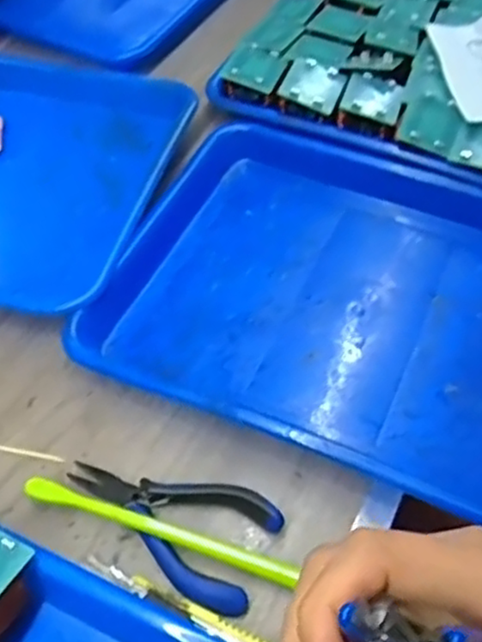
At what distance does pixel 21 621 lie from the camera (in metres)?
0.353

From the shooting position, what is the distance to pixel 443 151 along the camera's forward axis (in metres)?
0.515

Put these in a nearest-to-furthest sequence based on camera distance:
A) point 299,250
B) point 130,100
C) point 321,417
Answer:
point 321,417, point 299,250, point 130,100

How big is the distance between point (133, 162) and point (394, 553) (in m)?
0.445

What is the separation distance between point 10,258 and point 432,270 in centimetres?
30.9

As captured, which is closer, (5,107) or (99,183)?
(99,183)

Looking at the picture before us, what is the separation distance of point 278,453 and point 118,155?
0.959 feet

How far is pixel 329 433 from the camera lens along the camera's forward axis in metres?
0.415

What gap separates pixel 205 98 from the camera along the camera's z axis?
611 mm

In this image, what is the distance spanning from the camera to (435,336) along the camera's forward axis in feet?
1.492

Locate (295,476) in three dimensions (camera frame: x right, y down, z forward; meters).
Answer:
(0.033, 0.093, 0.407)

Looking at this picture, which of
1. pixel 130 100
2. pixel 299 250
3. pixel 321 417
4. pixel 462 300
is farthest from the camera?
pixel 130 100

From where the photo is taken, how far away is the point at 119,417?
1.438 ft

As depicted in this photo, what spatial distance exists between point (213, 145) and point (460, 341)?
250mm

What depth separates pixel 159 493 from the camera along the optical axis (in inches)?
15.48

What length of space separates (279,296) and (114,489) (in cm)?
18.1

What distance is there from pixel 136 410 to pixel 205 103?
303 mm

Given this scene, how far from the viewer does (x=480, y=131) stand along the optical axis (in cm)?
52.2

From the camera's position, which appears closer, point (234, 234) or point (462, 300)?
point (462, 300)

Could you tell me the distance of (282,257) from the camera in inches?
20.36

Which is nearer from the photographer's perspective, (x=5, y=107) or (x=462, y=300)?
(x=462, y=300)

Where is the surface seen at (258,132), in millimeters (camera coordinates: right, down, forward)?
(14, -152, 551)

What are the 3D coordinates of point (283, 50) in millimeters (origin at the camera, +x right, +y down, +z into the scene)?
(38, -234, 588)
